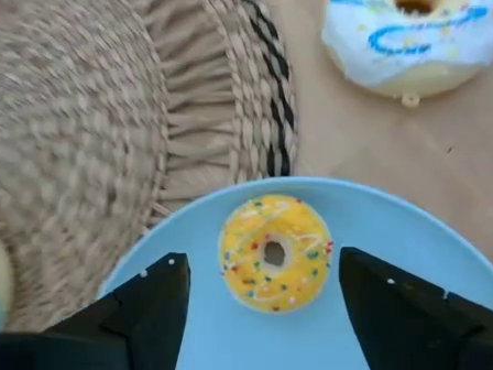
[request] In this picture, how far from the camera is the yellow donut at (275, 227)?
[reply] 141 mm.
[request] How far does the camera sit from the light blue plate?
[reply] 149 mm.
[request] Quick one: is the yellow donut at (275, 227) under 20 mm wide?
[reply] Nope.
